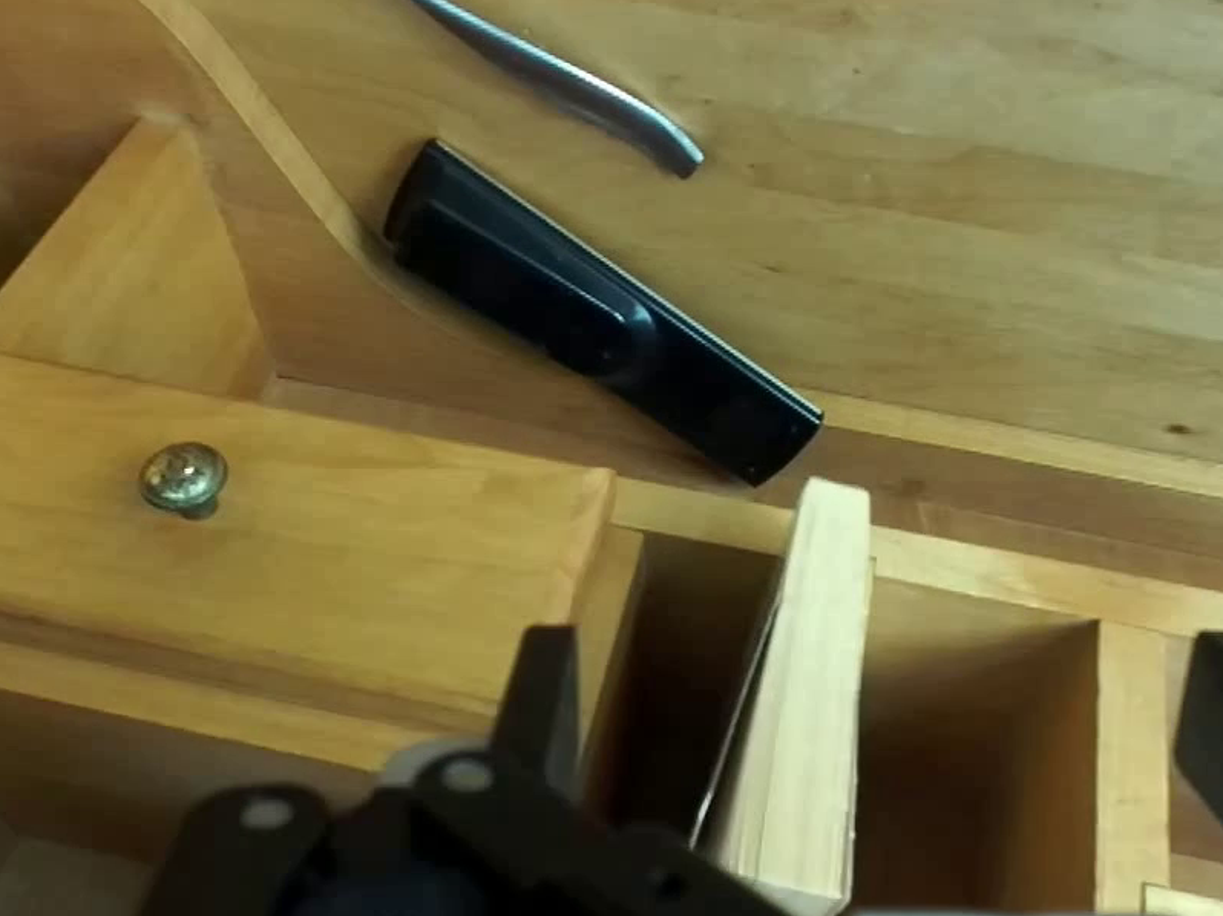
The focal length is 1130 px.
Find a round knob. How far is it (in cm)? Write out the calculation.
Position in the image: (183, 478)
Edge pixels: (145, 464), (222, 489)
Size in the image = √((222 − 145)² + (489 − 464)²) = 81 px
Real size ≈ 2.0 cm
Distance from the camera = focal length × real size ÷ size in the image = 1130 × 2.0 ÷ 81 = 27.9 cm
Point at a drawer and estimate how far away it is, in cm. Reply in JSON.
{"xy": [345, 598], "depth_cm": 28.8}
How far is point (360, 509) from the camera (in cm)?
30.3
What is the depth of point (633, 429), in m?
0.510
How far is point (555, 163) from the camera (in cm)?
42.5
